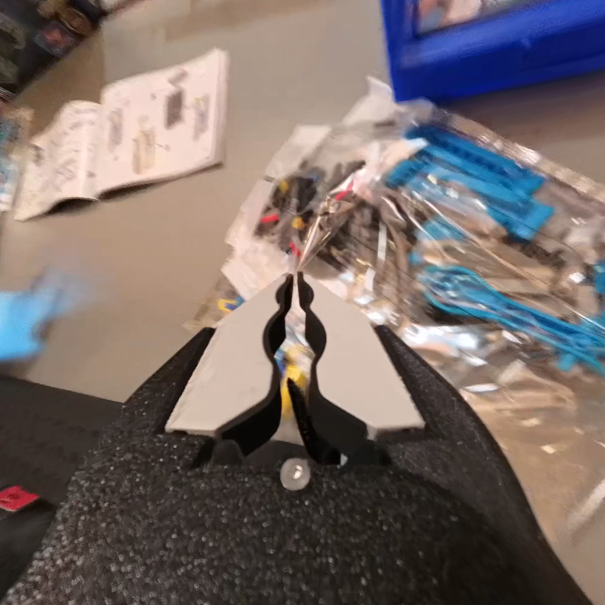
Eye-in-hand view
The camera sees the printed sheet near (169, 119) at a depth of twenty-nine centimetres.
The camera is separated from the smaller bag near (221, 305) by twenty-three centimetres.
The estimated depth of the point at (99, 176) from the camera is thirty-one centimetres.
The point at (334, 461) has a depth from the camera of seventeen centimetres.
